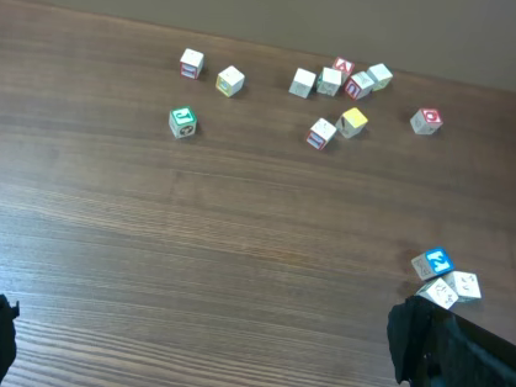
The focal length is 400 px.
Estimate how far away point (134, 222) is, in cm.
50.7
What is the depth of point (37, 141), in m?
0.55
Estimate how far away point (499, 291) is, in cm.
52.2
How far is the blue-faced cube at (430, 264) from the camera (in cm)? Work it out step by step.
True span ≈ 4.2 cm
Opposite edges: (417, 271), (448, 256)
Span in pixels = √((448 − 417)² + (271 − 256)²) = 34 px
Depth = focal length × true span ÷ span in pixels = 400 × 4.2 ÷ 34 = 49.4 cm
